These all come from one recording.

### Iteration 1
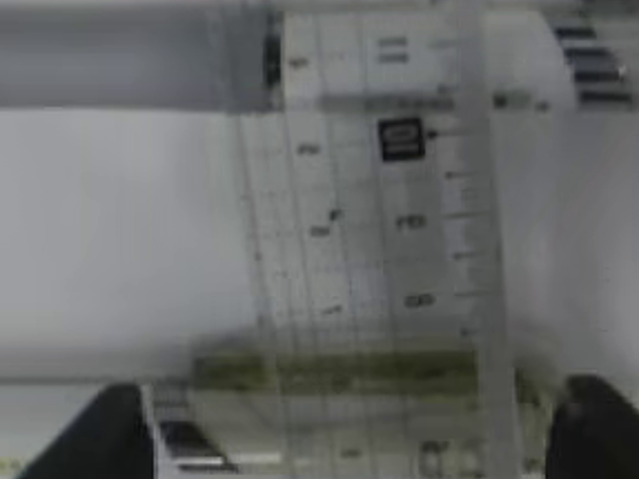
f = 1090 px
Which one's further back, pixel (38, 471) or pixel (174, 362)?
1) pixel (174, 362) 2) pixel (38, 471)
1) pixel (174, 362)
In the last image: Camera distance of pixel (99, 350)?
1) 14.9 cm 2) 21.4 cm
1) 14.9 cm
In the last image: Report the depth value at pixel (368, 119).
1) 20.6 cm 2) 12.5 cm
2) 12.5 cm

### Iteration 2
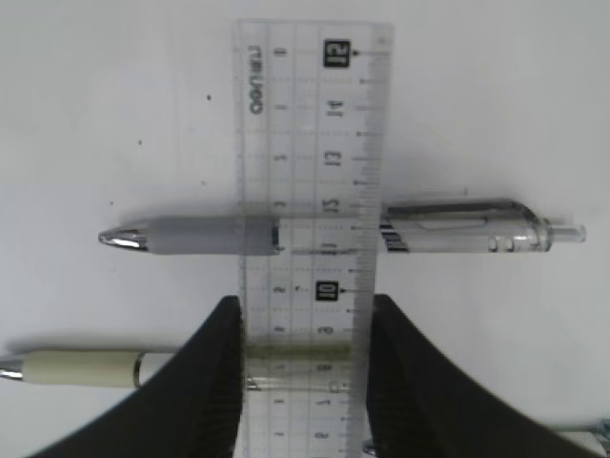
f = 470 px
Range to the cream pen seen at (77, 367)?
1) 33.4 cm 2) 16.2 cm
2) 16.2 cm
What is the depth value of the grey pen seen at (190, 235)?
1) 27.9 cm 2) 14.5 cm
2) 14.5 cm
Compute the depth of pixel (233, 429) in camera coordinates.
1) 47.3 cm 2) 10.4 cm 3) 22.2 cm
2) 10.4 cm
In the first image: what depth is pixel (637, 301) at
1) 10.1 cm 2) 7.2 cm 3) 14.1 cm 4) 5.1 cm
3) 14.1 cm
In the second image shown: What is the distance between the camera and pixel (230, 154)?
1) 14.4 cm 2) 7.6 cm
1) 14.4 cm
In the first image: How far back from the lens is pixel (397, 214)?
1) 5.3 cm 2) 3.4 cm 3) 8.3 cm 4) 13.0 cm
4) 13.0 cm
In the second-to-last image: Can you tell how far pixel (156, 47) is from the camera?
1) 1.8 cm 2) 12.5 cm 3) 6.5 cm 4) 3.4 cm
2) 12.5 cm
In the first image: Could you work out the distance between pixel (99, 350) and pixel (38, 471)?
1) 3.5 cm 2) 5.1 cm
2) 5.1 cm
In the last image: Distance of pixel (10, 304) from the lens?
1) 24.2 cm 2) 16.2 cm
2) 16.2 cm
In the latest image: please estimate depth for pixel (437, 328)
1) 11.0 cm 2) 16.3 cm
2) 16.3 cm
